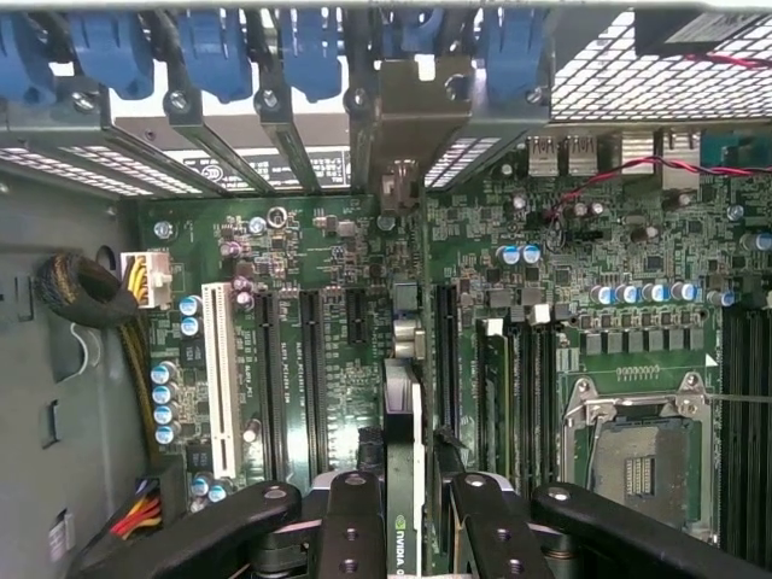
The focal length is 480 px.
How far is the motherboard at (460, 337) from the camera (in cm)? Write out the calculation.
True span ≈ 28.0 cm
Opposite edges: (151, 316), (736, 356)
Span in the image = √((736 - 151)² + (356 - 316)²) = 586 px
Depth = focal length × true span / span in the image = 480 × 28.0 / 586 = 22.9 cm
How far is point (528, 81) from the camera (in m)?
0.103
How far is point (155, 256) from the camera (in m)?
0.197
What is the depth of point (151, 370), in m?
0.214
